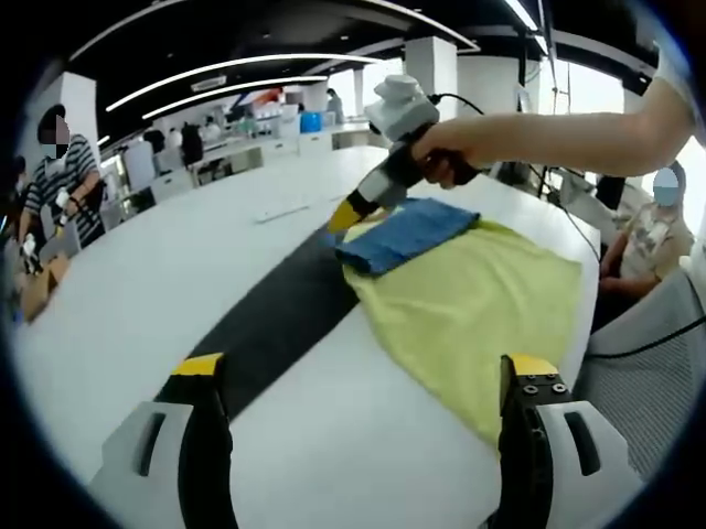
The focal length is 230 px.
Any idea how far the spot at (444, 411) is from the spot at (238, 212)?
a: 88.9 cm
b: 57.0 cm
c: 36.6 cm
b: 57.0 cm

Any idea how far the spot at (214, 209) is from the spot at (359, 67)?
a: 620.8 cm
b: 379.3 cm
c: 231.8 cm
a: 620.8 cm

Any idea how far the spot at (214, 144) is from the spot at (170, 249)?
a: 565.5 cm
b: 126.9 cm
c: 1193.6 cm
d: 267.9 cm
a: 565.5 cm

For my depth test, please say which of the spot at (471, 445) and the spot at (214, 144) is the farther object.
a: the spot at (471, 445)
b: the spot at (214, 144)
b: the spot at (214, 144)

